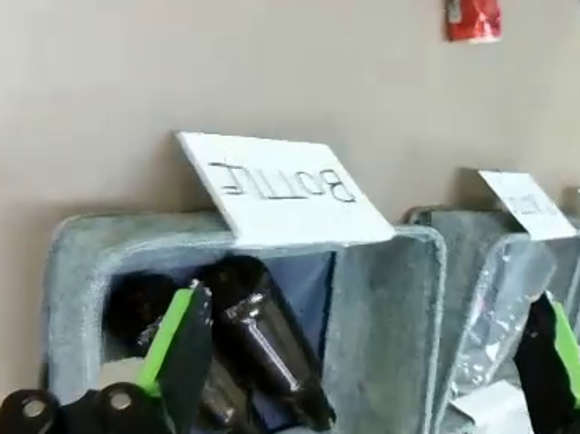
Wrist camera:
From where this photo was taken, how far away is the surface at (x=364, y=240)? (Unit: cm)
37 centimetres
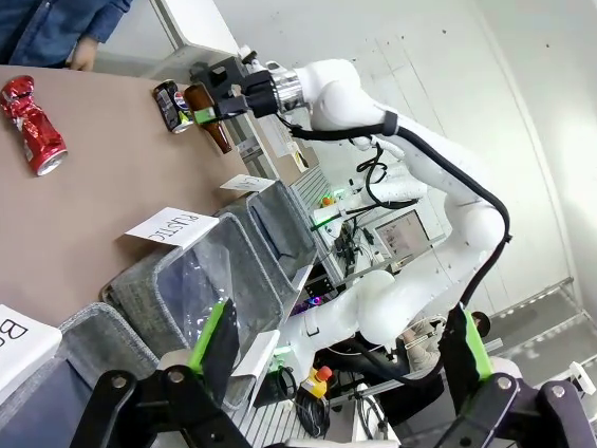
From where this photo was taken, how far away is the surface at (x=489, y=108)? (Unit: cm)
312 centimetres
